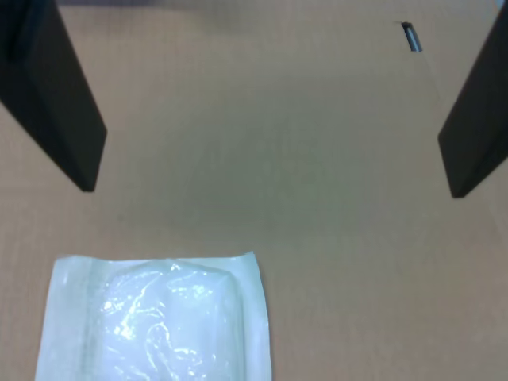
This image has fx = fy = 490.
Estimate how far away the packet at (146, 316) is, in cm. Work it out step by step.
Real size ≈ 8.9 cm
Opposite edges: (44, 316), (267, 316)
Apparent size = 267 − 44 = 223 px
Distance from the camera = focal length × real size / apparent size = 490 × 8.9 / 223 = 19.6 cm
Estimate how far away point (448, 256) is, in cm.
23.7
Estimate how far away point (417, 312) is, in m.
0.220
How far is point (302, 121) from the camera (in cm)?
27.1
